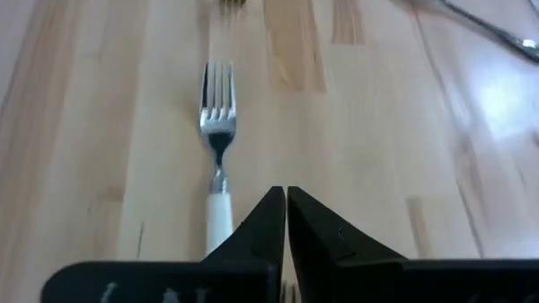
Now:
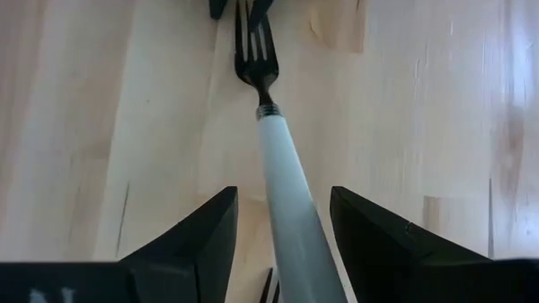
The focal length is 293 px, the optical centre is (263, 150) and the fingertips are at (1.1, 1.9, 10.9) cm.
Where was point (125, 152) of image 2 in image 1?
[137, 193]
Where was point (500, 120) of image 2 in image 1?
[450, 134]
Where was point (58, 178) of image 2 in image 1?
[78, 222]
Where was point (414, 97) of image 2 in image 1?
[376, 122]
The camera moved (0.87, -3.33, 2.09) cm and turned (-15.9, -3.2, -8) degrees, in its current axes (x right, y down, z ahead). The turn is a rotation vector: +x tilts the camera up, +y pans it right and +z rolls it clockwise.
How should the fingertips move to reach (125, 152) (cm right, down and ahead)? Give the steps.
In image 1: (137, 193)
Lens distortion: small
With the camera's turn undone = (137, 193) rotated by (15.9, 3.2, 8) degrees = (156, 95)
Parallax in y = 95 − 152 = -57 px
Pixels from centre = 95 − 150 = -55 px
Depth = (focal length × move down − pixels from centre × move ahead) / parallax = (293 × (-3.33) − (-55) × 2.09) / (-57) = (-975.69 − (-114.95)) / (-57) = -860.74 / (-57) = 15.1 cm
Right of the camera = (x − centre x) × depth / focal length = (125 − 263) × 15.1 / 293 = -7.1 cm
Down from the camera = (y − centre y) × depth / focal length = (152 − 150) × 15.1 / 293 = 0.1 cm
From the fingertips = (right, down, depth) − fingertips = (-7.1, 0.1, 15.1) − (1.1, 1.9, 10.9) = (-8.2, -1.8, 4.2) cm
If I closed now, would that point be between the fingertips? no
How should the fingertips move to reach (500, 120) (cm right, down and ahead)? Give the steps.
In image 1: (450, 134)
Lens distortion: small
With the camera's turn undone = (450, 134) rotated by (15.9, 3.2, 8) degrees = (489, 77)
Parallax in y = 77 − 120 = -43 px
Pixels from centre = 77 − 150 = -73 px
Depth = (focal length × move down − pixels from centre × move ahead) / parallax = (293 × (-3.33) − (-73) × 2.09) / (-43) = (-975.69 − (-152.57)) / (-43) = -823.12 / (-43) = 19.1 cm
Right of the camera ≈ 15.7 cm
Down from the camera ≈ -2.0 cm
From the fingertips = (right, down, depth) − fingertips = (15.7, -2.0, 19.1) − (1.1, 1.9, 10.9) = (14.6, -3.9, 8.2) cm
If I closed now, would that point be between the fingertips? no
